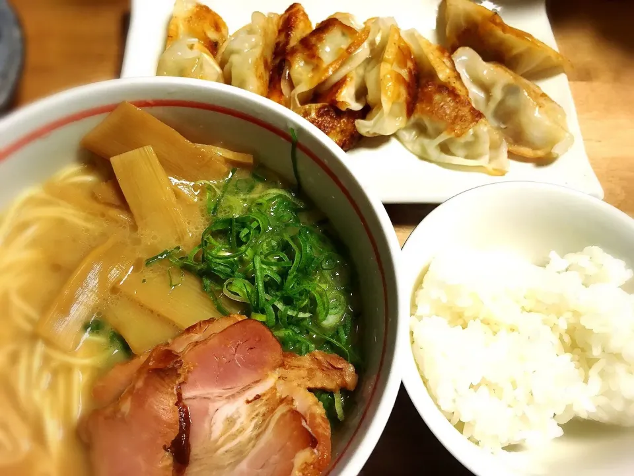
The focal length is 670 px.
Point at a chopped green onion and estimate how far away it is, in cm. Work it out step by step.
Position in the image: (273, 266)
Edges: (206, 185), (358, 357)
Span in pixels = √((358 − 206)² + (357 − 185)²) = 230 px
Real span ≈ 8.8 cm
Distance from the camera = focal length × real span / span in pixels = 670 × 8.8 / 230 = 25.6 cm
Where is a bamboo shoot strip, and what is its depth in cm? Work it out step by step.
Position in the image: (155, 135)
Edges: (98, 125), (228, 171)
Span in pixels = √((228 − 98)² + (171 − 125)²) = 138 px
Real span ≈ 5.1 cm
Distance from the camera = focal length × real span / span in pixels = 670 × 5.1 / 138 = 24.8 cm
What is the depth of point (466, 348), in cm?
27.4
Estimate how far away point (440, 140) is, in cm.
37.2
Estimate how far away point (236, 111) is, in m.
0.248
